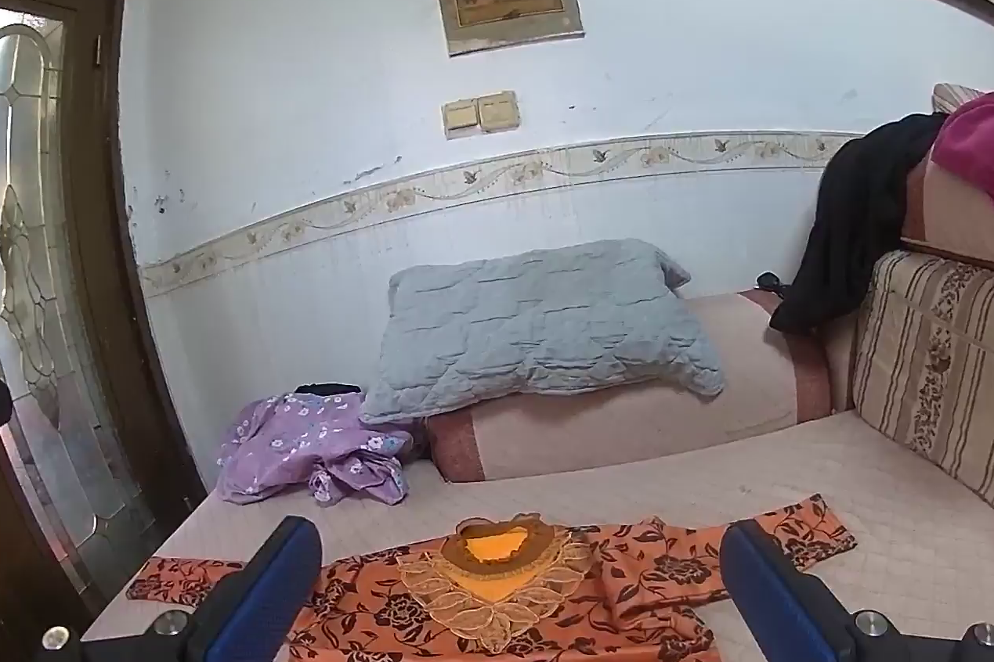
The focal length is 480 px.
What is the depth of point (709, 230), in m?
1.059
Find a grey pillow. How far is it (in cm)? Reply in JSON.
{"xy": [580, 318], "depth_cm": 80.6}
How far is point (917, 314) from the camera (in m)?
0.604
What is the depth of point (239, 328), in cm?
109.0
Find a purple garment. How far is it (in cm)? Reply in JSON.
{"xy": [283, 441], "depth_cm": 84.2}
